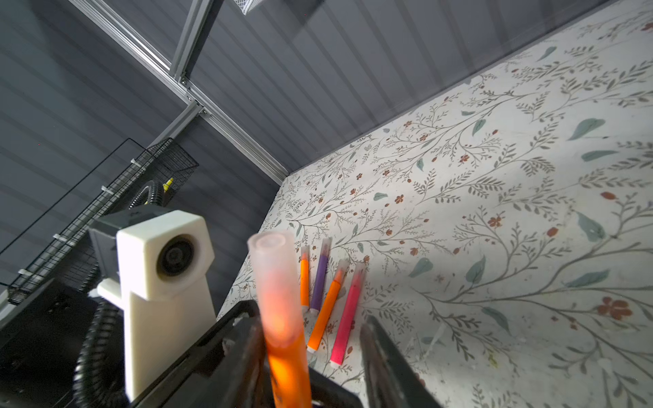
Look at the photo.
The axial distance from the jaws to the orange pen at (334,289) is 0.20 m.
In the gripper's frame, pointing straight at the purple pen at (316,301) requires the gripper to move down.
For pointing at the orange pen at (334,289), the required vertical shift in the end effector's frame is down.
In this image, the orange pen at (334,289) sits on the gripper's right.
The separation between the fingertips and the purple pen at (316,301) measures 0.30 m.
